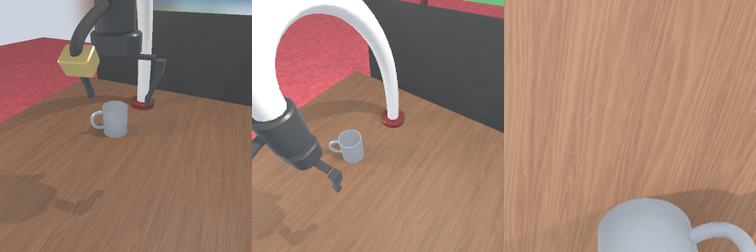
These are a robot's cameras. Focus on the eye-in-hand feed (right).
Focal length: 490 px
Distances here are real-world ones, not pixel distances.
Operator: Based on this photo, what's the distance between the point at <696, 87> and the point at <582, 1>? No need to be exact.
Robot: 89 mm
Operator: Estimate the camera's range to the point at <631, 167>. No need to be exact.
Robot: 340 mm
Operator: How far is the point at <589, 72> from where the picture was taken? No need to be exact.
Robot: 298 mm
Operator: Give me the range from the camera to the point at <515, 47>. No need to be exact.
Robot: 284 mm
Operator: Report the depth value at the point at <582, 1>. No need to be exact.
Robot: 273 mm
